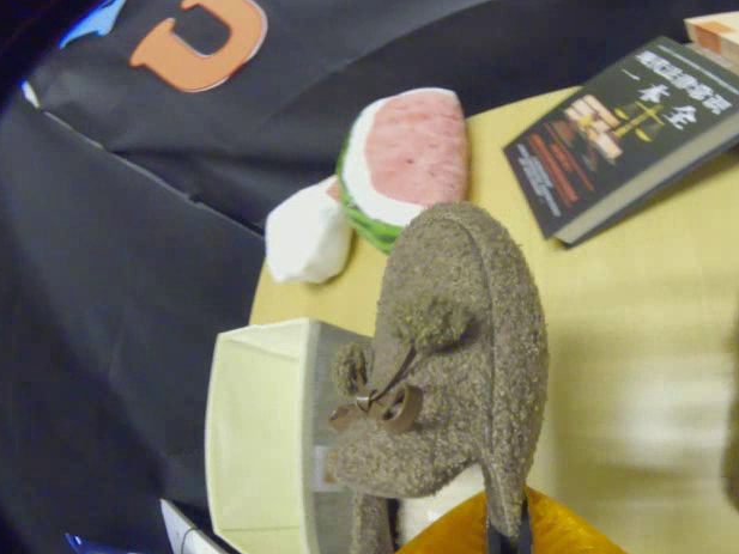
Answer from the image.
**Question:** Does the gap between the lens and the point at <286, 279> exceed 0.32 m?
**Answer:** yes

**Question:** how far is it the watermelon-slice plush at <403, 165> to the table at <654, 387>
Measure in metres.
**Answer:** Around 0.360 m, point to point.

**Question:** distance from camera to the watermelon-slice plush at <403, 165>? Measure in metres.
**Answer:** About 0.418 m.

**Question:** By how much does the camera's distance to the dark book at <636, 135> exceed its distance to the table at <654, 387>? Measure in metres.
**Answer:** 0.035 m.

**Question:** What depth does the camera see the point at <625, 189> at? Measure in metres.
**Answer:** 0.276 m or so.

